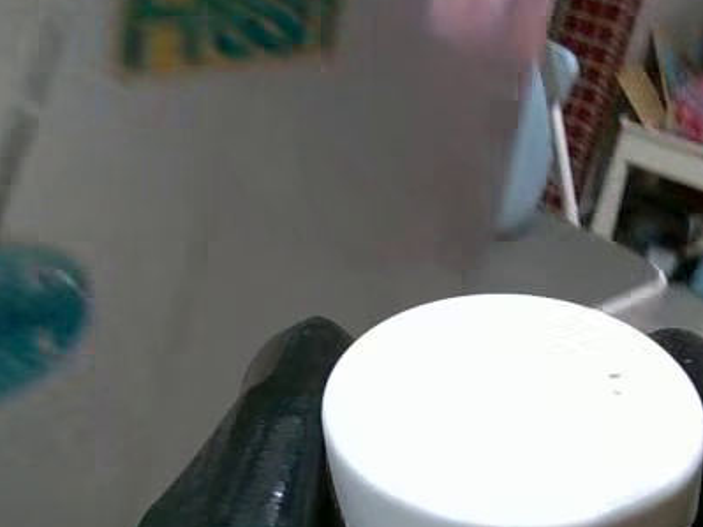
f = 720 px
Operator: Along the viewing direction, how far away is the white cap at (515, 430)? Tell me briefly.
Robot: 6.0cm, roughly.
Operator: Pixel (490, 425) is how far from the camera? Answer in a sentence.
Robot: Pixel (490, 425) sits about 6.1cm away.
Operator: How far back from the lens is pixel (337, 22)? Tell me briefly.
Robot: Maybe 36.5cm.
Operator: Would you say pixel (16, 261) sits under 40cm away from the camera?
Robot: yep
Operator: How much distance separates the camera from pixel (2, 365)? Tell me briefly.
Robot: Somewhere near 30.2cm.
